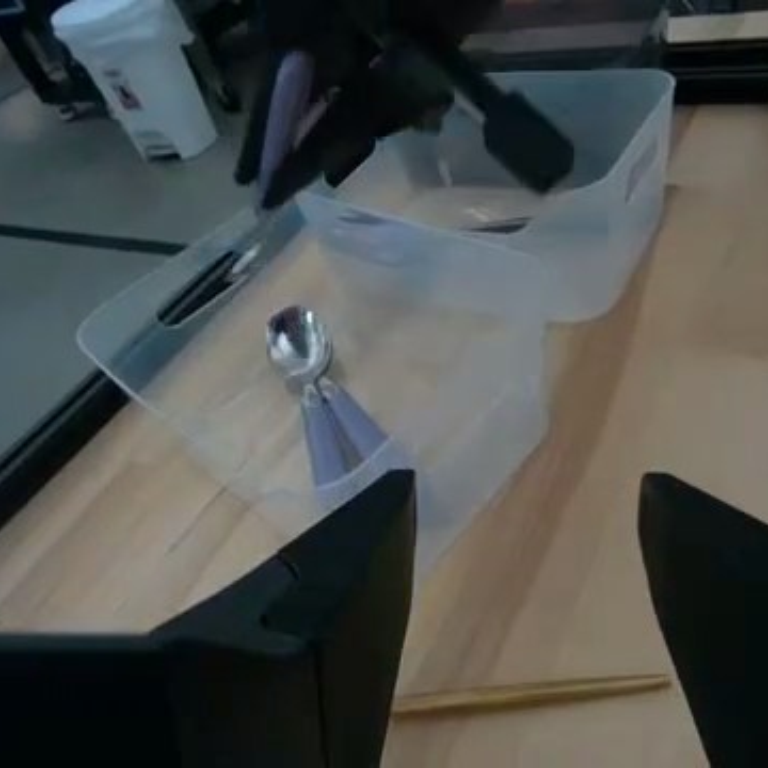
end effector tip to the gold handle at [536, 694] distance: 15.5 centimetres
